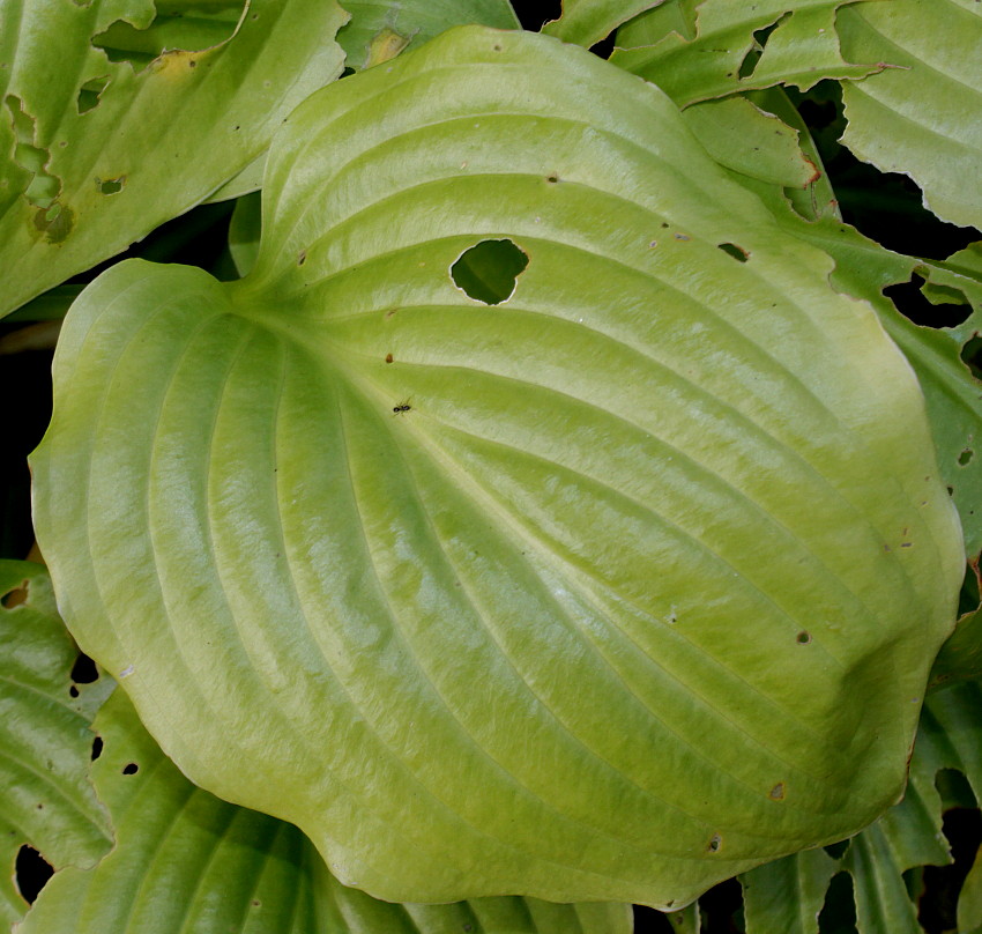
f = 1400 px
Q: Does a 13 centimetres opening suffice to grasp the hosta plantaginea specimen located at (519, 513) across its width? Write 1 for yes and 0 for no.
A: 0
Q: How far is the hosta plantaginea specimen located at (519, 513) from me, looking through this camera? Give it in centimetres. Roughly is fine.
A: I'd estimate 36 centimetres.
